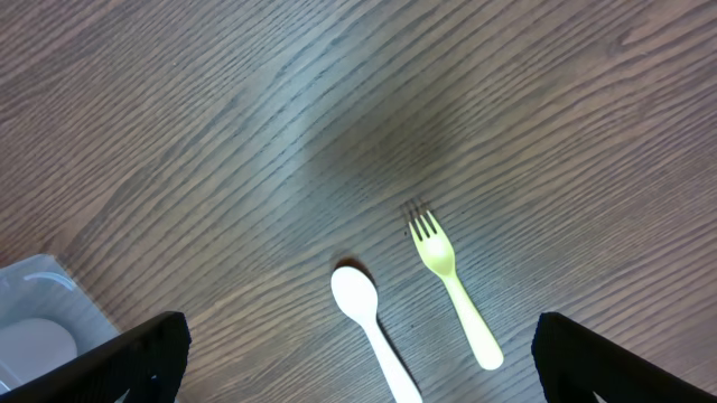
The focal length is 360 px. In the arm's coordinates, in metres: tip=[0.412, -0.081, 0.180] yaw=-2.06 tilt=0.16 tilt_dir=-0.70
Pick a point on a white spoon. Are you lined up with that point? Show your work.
White spoon: pixel (352, 286)
Where the gripper would land: (348, 180)
Gap right in the picture ≈ 0.003 m
Gap up in the picture ≈ -0.084 m
Picture right, in the arm's axes = (cos(yaw), sin(yaw)) = (cos(-2.06), sin(-2.06)) = (-0.470, -0.883)
Picture up, in the arm's axes = (-sin(yaw), cos(yaw)) = (0.883, -0.470)
Move = gap right * picture right + gap up * picture up = 0.003 * (-0.470, -0.883) + (-0.084) * (0.883, -0.470) = (-0.076, 0.037) m
Target = tip + move = (0.412, -0.081) + (-0.076, 0.037) = (0.336, -0.044) m
Distance to move = sqrt((-0.076)^2 + 0.037^2) = 0.085 m
Lined up (within 0.02 m)? 0.085 >= 0.02, so no
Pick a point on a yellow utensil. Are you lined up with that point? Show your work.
Yellow utensil: pixel (434, 246)
Where the gripper would land: (348, 180)
Gap right in the picture ≈ 0.067 m
Gap up in the picture ≈ -0.051 m
Picture right, in the arm's axes = (cos(yaw), sin(yaw)) = (cos(-2.06), sin(-2.06)) = (-0.470, -0.883)
Picture up, in the arm's axes = (-sin(yaw), cos(yaw)) = (0.883, -0.470)
Move = gap right * picture right + gap up * picture up = 0.067 * (-0.470, -0.883) + (-0.051) * (0.883, -0.470) = (-0.077, -0.035) m
Target = tip + move = (0.412, -0.081) + (-0.077, -0.035) = (0.335, -0.116) m
Distance to move = sqrt((-0.077)^2 + (-0.035)^2) = 0.085 m
Lined up (within 0.02 m)? 0.085 >= 0.02, so no
